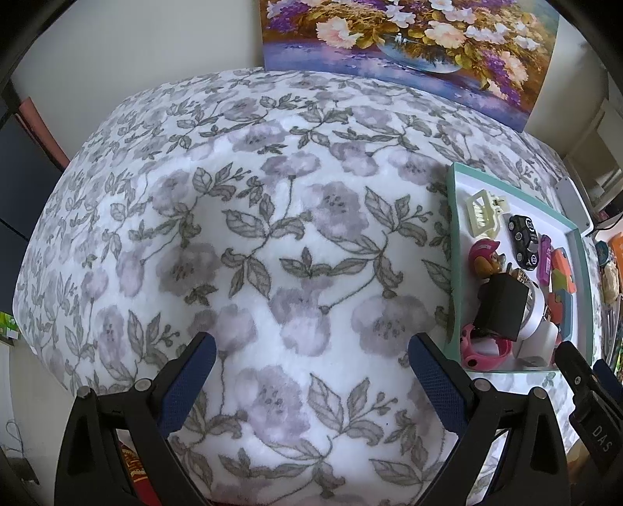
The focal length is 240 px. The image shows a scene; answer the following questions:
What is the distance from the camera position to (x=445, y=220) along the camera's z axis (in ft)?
0.747

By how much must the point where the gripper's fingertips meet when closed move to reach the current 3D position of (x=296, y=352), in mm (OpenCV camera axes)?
(-12, 35, 56)

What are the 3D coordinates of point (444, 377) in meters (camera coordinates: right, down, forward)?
(0.051, 0.042, 0.073)

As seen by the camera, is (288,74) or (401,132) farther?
(288,74)

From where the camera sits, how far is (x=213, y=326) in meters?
0.195

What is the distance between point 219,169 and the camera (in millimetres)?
260

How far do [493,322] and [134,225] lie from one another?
0.387 meters

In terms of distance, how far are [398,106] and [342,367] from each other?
381 millimetres

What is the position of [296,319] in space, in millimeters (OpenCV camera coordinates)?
(-11, 43, 197)

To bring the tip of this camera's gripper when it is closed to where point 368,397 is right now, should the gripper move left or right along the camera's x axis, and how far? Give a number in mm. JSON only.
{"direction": "right", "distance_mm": 47}

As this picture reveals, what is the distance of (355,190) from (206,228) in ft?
0.531

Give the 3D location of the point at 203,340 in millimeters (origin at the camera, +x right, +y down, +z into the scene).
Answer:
(-48, 33, 97)

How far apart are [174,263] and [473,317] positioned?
0.994 ft

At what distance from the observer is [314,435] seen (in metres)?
0.160

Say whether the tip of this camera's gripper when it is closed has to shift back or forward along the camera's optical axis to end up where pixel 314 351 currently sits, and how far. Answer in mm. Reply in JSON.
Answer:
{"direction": "forward", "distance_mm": 57}

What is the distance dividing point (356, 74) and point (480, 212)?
350 mm

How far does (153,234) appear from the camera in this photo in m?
0.231

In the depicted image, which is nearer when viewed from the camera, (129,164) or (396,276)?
(396,276)

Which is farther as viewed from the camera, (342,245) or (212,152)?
(212,152)

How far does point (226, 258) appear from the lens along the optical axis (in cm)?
21.8

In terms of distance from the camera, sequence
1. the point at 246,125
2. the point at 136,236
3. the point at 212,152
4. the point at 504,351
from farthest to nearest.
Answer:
the point at 246,125, the point at 212,152, the point at 136,236, the point at 504,351

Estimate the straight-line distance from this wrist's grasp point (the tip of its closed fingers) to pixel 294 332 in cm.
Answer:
6.7

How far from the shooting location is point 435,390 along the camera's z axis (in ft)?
0.257

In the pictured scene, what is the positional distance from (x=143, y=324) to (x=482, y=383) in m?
0.268

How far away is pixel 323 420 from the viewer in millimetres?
165

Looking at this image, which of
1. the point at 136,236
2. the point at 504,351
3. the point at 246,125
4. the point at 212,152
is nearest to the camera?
the point at 504,351

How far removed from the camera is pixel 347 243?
22.0cm
